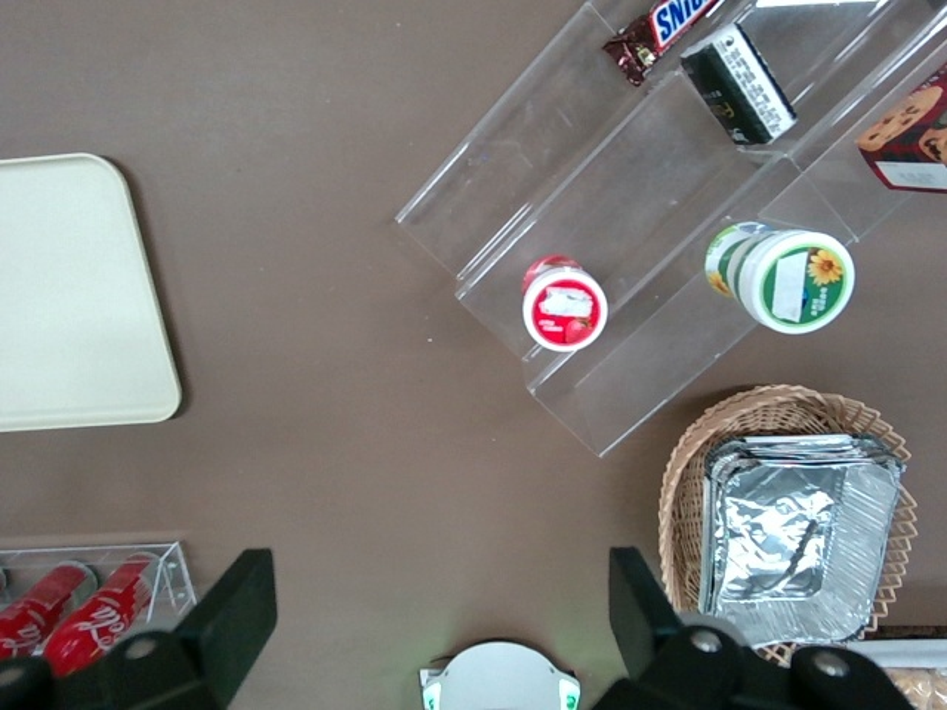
What move do the gripper fingers need, in their own frame, to reach the green gum seen at (783, 278)?
Right 0.169 meters, up 0.075 meters, forward 0.155 meters.

How far should you strafe to line up with the red-lidded gum bottle seen at (564, 305)?
Right 0.063 meters.

what's the forward distance to the red-lidded gum bottle seen at (564, 305) from the fingertips along the approach axis
0.225 meters.

In the tool frame, what's the up-or-down component of the offset to the red-lidded gum bottle seen at (564, 305) from the tool axis?
Up 0.058 meters.

